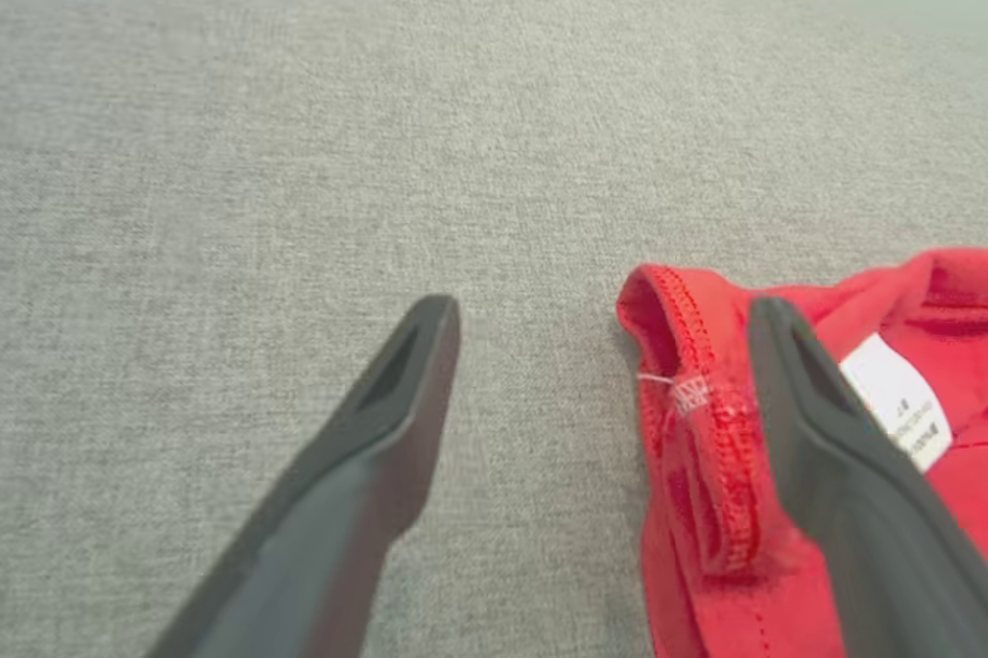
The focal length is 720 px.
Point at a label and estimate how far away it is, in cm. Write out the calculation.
Pixel: (885, 379)
Edges: (858, 345), (942, 453)
Apparent span = sqrt((942 - 858)^2 + (453 - 345)^2) = 137 px
Physical span: about 3.0 cm
Distance from the camera = focal length * physical span / apparent span = 720 * 3.0 / 137 = 15.8 cm
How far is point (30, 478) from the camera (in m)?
0.134
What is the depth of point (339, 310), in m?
0.176
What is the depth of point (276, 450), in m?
0.151
